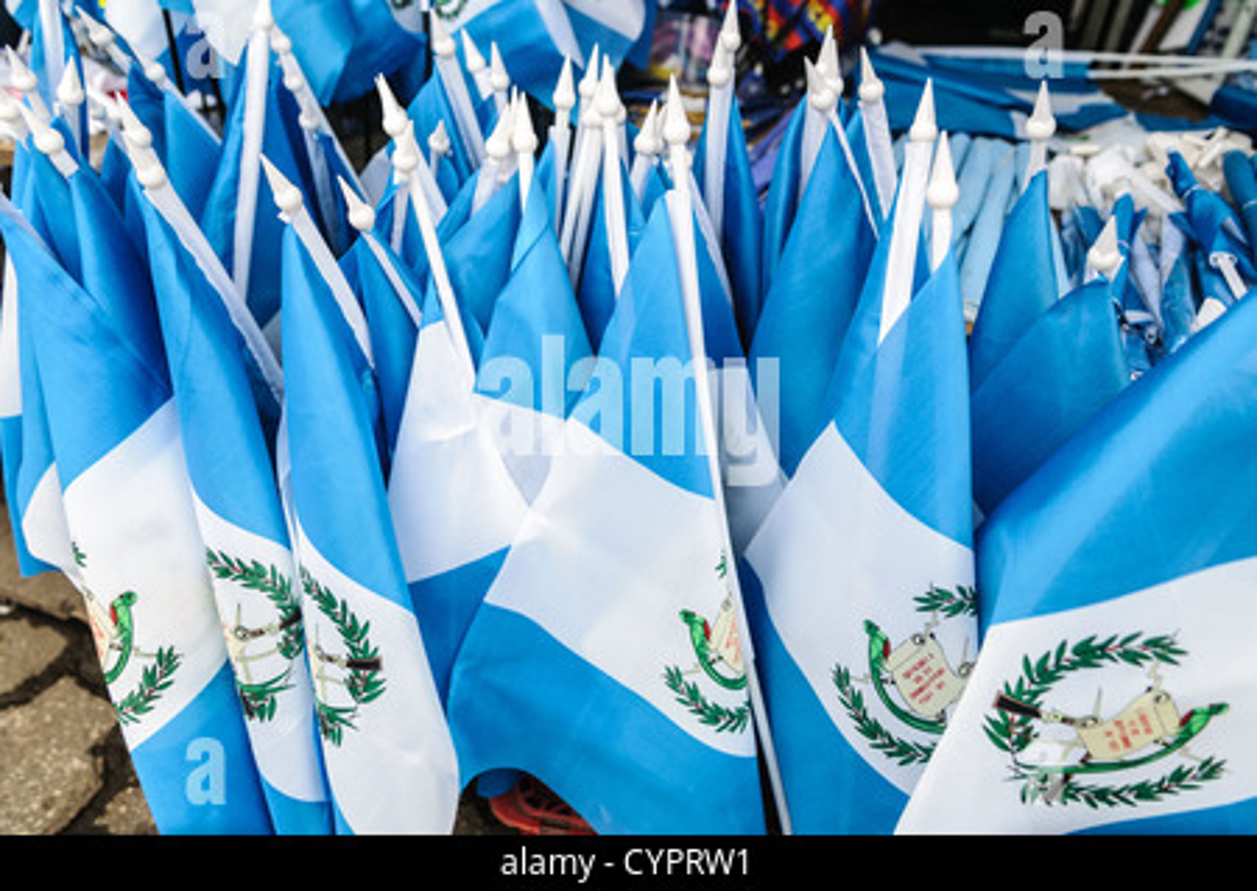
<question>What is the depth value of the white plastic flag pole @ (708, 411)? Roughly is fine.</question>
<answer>653 millimeters</answer>
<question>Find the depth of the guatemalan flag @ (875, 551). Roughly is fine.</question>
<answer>659 millimeters</answer>
